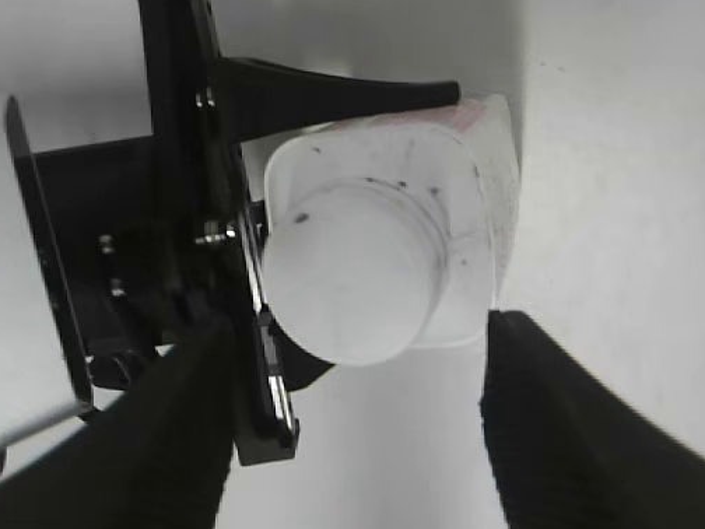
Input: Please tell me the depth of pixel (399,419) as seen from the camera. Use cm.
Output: around 31.8 centimeters
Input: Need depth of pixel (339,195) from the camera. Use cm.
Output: around 15.0 centimeters
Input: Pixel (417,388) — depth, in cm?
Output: around 30.8 centimeters
